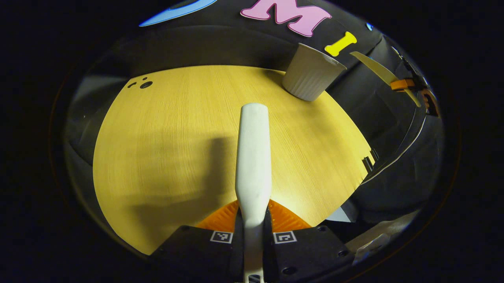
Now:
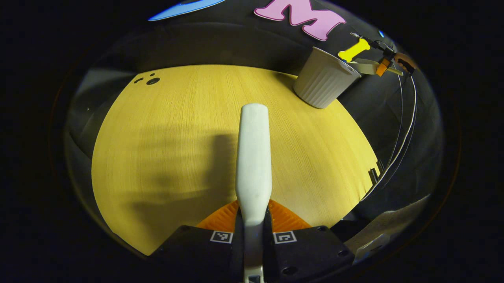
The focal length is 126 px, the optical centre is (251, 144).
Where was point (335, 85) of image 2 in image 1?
[322, 78]
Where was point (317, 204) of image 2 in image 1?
[314, 193]
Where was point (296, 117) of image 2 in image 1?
[287, 111]
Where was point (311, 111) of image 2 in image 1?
[301, 104]
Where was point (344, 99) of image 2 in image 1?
[333, 91]
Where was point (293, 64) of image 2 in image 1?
[280, 61]
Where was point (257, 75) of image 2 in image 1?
[246, 73]
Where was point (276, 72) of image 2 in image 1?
[265, 69]
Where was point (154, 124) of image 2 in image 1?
[151, 126]
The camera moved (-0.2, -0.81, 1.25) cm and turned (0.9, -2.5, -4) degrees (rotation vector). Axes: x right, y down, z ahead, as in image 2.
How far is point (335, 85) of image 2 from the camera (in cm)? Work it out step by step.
Same point in image 1: (322, 78)
Lens distortion: too large to triangulate
Estimated depth ≈ 31.2 cm
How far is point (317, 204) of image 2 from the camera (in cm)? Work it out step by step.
Same point in image 1: (314, 193)
Lens distortion: too large to triangulate
Estimated depth ≈ 22.3 cm
